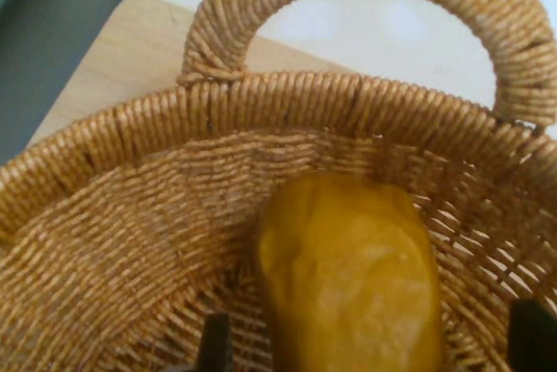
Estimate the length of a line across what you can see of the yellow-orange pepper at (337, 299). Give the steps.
Actual span ≈ 5.5 cm
Endpoints: (264, 309), (440, 287)
Span in the image = √((440 - 264)² + (309 - 287)²) = 177 px
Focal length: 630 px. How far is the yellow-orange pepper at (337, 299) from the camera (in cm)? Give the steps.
Depth = focal length × actual span / span in the image = 630 × 5.5 / 177 = 19.6 cm
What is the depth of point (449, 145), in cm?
19.7
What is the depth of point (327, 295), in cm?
19.0
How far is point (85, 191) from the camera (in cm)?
20.7
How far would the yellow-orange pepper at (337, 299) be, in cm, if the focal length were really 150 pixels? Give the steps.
Depth = focal length × actual span / span in the image = 150 × 5.5 / 177 = 4.7 cm
